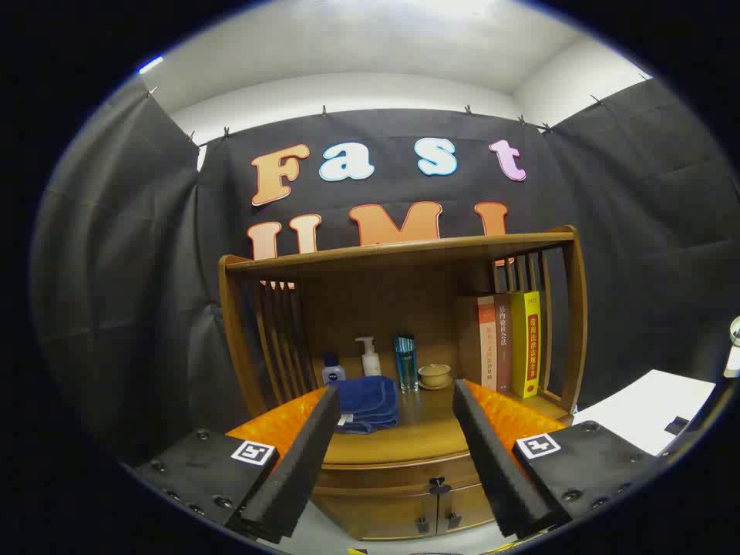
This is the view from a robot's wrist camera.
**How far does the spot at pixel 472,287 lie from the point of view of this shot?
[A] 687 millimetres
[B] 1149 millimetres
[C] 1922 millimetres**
A

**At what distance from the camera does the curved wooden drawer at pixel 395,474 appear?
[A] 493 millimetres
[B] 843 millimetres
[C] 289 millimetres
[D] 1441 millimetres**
C

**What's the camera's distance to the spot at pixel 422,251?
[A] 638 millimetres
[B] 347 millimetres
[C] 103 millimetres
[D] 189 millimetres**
B

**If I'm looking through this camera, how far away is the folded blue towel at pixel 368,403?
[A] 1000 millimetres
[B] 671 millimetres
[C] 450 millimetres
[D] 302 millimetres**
C

